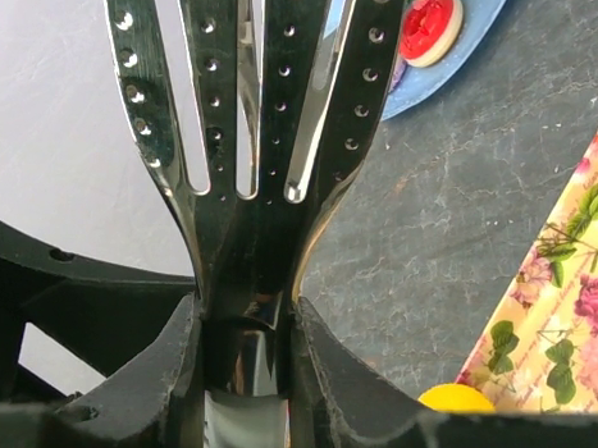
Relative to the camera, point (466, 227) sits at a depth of 438 mm.
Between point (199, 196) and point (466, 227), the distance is 364 mm.
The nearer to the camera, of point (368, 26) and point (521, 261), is point (368, 26).
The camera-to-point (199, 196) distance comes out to 106 mm.
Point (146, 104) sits 98 mm from the camera.
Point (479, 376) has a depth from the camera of 374 mm.
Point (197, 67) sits 96 mm from the camera.
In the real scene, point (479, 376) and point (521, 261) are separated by 82 mm, point to point.
